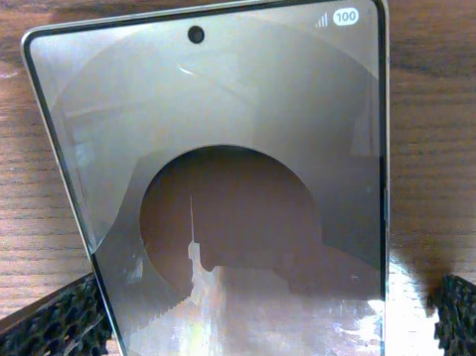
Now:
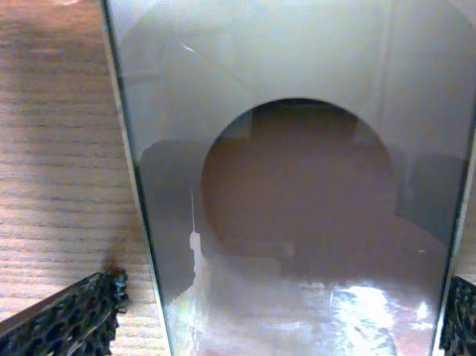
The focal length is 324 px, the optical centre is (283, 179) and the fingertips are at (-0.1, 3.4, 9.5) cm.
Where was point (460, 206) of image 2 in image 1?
[384, 233]
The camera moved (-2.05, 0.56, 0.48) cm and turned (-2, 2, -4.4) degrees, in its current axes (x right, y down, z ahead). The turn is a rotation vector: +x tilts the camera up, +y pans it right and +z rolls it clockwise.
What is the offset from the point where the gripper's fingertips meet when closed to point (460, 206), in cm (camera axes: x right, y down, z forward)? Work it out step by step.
Match in image 1: (384, 233)
Lens distortion: small
With the camera's turn undone = (384, 233) rotated by (2, -2, 4.4) degrees = (367, 228)
Parallax in x = 367 - 460 = -93 px
Pixels from centre = 367 - 283 = 84 px
Depth = (focal length * move right - pixels from centre * move ahead) / parallax = (324 * (-2.05) - 84 * 0.48) / (-93) = (-664.2 - 40.32) / (-93) = -704.52 / (-93) = 7.6 cm
Right of the camera = (x - centre x) * depth / focal length = (460 - 283) * 7.6 / 324 = 4.2 cm
Down from the camera = (y - centre y) * depth / focal length = (206 - 179) * 7.6 / 324 = 0.6 cm
From the fingertips = (right, down, depth) - fingertips = (4.2, 0.6, 7.6) - (-0.1, 3.4, 9.5) = (4.3, -2.8, -1.9) cm
Between the fingers? no
